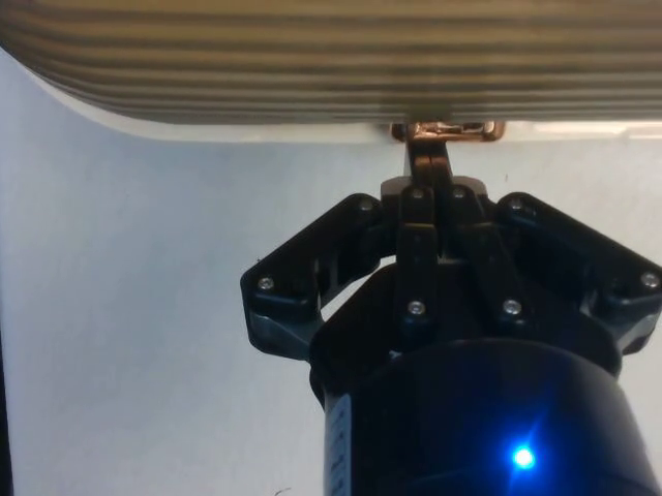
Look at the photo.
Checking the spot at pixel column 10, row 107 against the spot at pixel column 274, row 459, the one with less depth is the spot at pixel column 10, row 107.
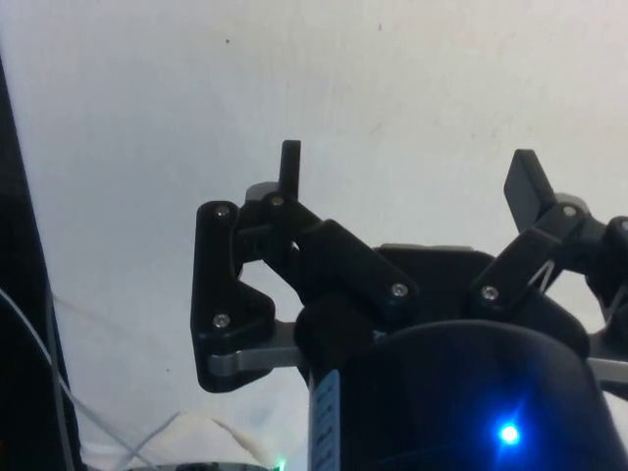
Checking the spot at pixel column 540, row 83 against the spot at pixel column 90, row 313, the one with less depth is the spot at pixel column 540, row 83.
